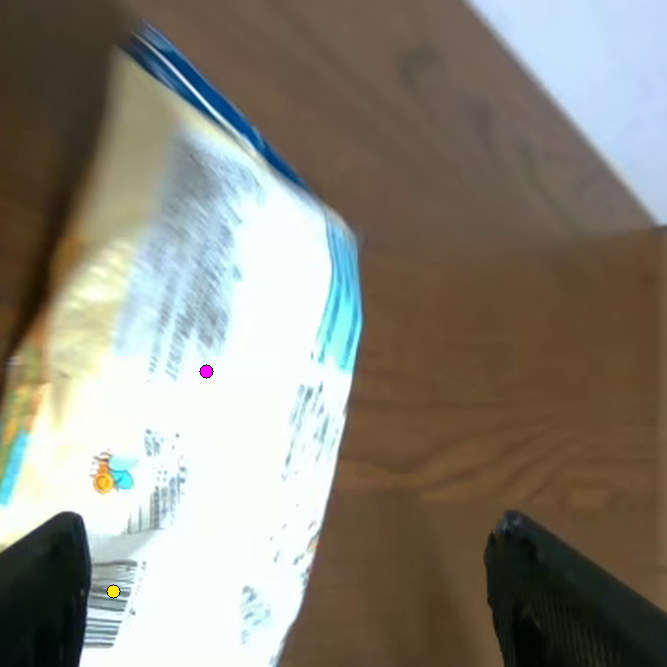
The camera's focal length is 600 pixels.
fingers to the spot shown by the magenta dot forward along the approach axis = 10.5cm
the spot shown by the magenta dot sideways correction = 2.5cm to the left
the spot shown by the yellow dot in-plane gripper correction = 4.8cm to the left, then 6.9cm down
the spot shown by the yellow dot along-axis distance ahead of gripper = 5.1cm
